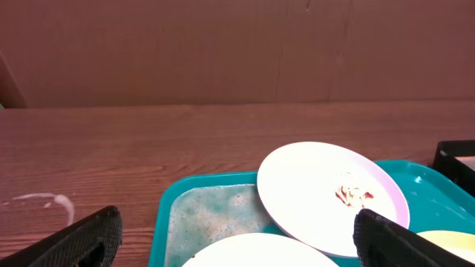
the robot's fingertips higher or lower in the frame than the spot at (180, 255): higher
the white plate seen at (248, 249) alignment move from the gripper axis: 0.9 cm to the right / 11.1 cm down
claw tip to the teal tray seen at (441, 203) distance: 37.1 cm
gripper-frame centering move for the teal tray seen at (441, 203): 28.0 cm to the right / 15.9 cm down
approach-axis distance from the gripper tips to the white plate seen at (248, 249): 7.4 cm
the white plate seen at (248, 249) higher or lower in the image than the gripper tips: lower
